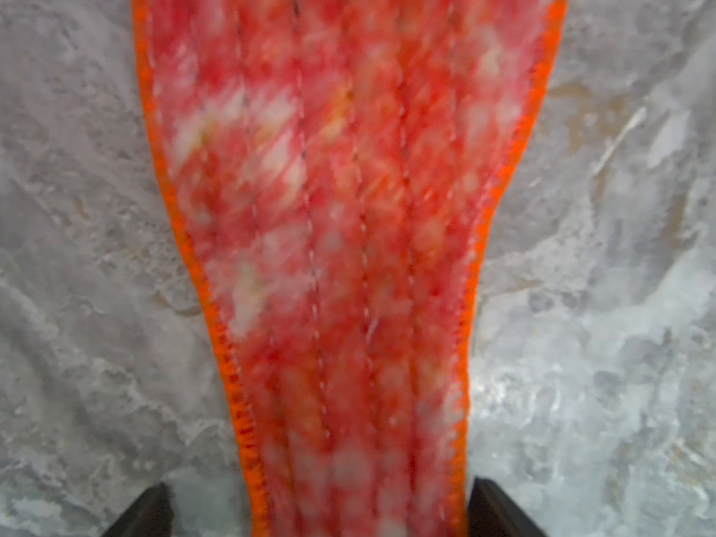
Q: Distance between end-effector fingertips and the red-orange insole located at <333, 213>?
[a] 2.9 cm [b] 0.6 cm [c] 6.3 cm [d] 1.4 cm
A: [c] 6.3 cm
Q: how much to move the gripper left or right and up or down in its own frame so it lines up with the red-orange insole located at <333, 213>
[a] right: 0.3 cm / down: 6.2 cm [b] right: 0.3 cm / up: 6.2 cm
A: [b] right: 0.3 cm / up: 6.2 cm
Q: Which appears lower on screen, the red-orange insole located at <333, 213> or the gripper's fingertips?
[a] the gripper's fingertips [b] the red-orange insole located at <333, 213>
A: [a] the gripper's fingertips
